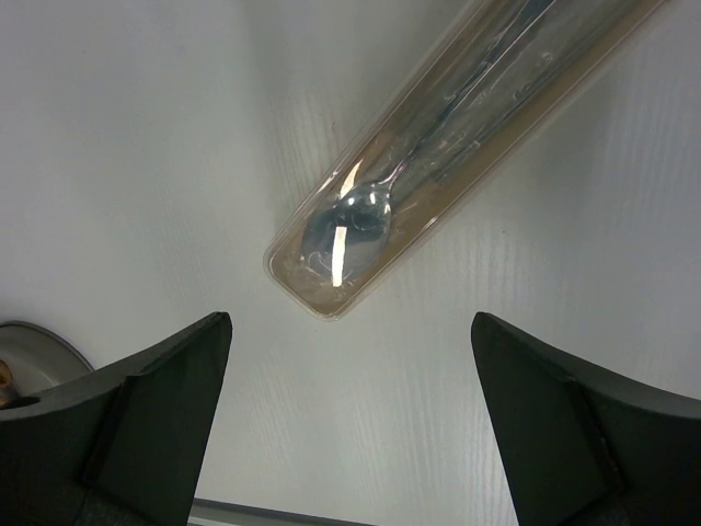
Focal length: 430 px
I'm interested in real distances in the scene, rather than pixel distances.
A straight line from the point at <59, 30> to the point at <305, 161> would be 13.9 cm long.
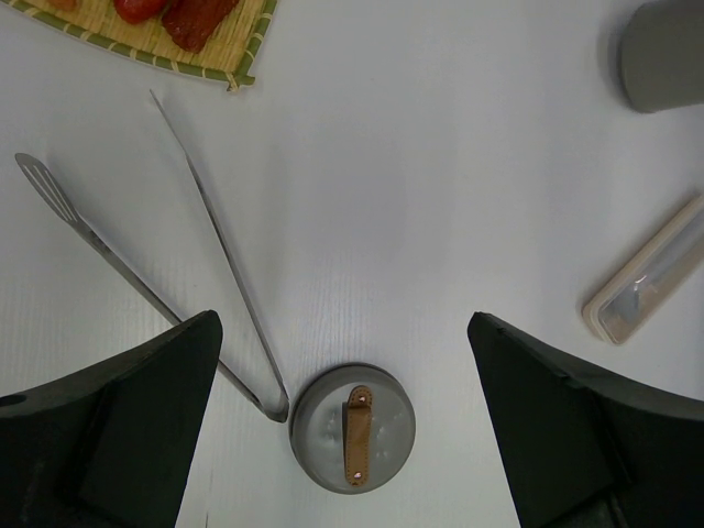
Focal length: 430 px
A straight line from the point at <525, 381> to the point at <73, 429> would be 9.6 cm long.
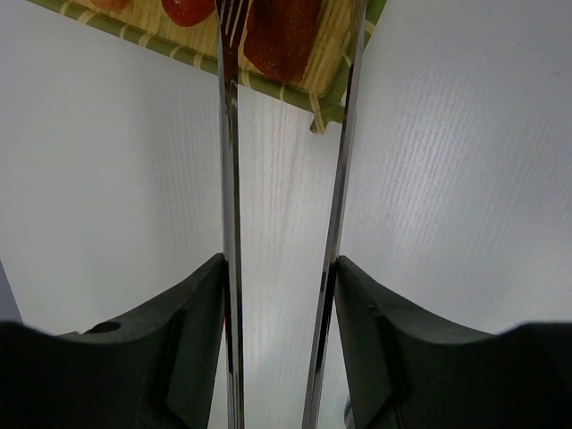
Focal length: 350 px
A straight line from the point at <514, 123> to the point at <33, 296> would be 43.0 cm long.
